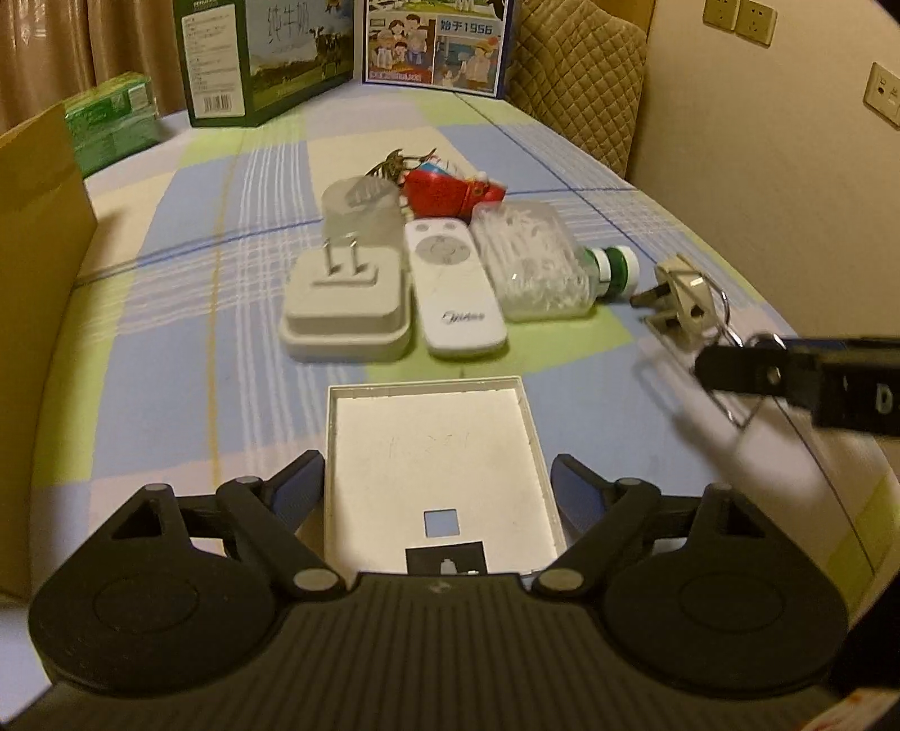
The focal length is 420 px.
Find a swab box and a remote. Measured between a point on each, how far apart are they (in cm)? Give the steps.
Swab box: at (529, 261), depth ≈ 22.3 cm
Remote: at (453, 287), depth ≈ 21.7 cm
Gap in the image plane ≈ 4.5 cm
Depth gap = 22.3 − 21.7 = 0.6 cm
Straight-line distance = √(gap in the image plane² + depth gap²) = √(4.5² + 0.6²) = 4.5 cm
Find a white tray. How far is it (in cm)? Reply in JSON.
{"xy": [432, 449], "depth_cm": 16.8}
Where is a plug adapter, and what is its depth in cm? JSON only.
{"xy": [343, 308], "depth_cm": 18.5}
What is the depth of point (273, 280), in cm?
23.9
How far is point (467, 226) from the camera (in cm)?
27.8
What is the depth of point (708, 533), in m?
0.064
